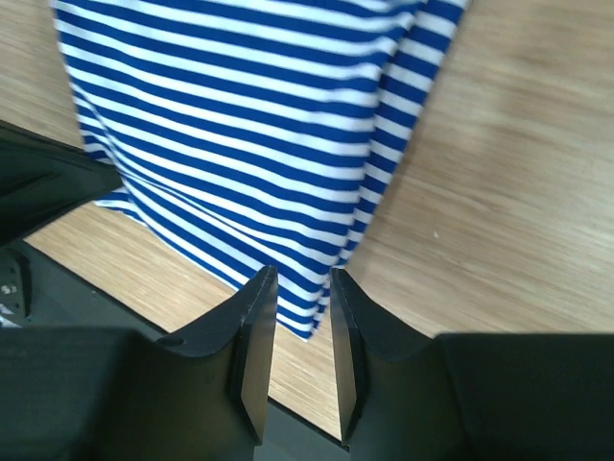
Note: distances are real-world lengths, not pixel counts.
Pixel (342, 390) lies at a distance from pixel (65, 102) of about 259 millimeters.
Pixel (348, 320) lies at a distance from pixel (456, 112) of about 99 millimeters.
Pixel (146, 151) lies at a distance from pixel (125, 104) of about 25 millimeters.
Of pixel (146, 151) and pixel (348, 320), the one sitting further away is pixel (146, 151).
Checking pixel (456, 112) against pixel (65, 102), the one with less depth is pixel (456, 112).
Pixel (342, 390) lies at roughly 95 millimeters from the camera.
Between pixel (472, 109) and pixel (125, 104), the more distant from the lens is pixel (125, 104).
